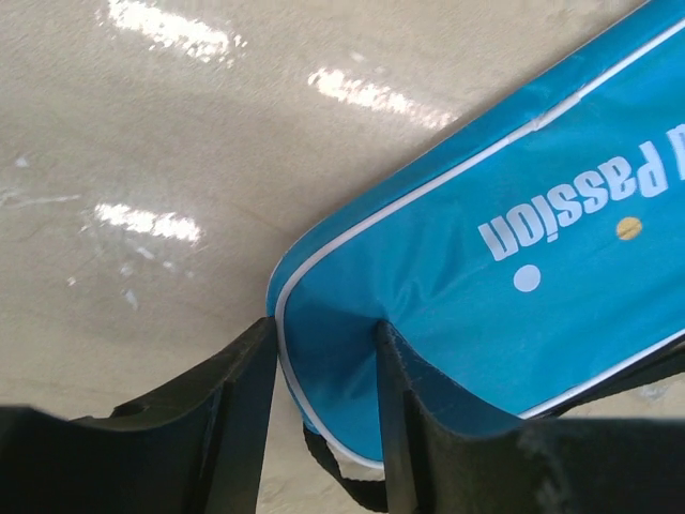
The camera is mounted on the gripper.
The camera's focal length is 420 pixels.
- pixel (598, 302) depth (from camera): 169 mm
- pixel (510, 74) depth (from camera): 157 mm
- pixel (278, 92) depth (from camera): 145 mm
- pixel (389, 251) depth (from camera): 147 mm
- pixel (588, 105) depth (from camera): 146 mm
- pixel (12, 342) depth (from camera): 155 mm
